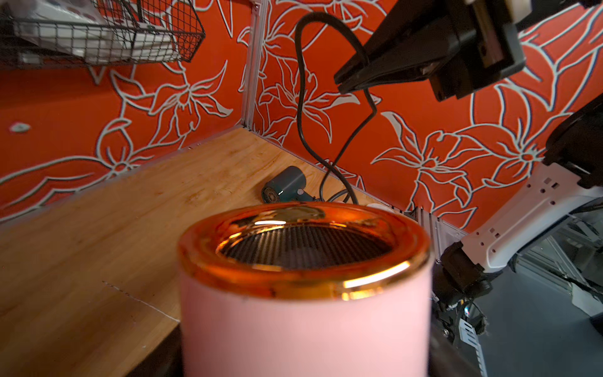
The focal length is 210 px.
> I want the depth gap: how far behind the spot at <163, 250> is the spot at <460, 300>? [centimeters]
Approx. 9.0 centimetres.
> closer one? the spot at <247, 108> / the spot at <169, 120>
The spot at <169, 120>.
> Let me know whether the spot at <360, 15> is farther from the camera than 38 centimetres. Write 1 for yes and 0 for no.
1
> How much distance lies between the spot at <169, 120> and the spot at <247, 108>, point to point? [centimeters]
Approx. 32.3 centimetres.
> What's the range from the camera to the spot at <268, 163>? [centimeters]
Approx. 69.1 centimetres.
> Please report the distance between the lens and the spot at <162, 155>. [centimeters]
Approx. 59.6 centimetres.
> how far apart the spot at <163, 250> and the spot at <360, 15>
[centimeters]
Approx. 71.5 centimetres.
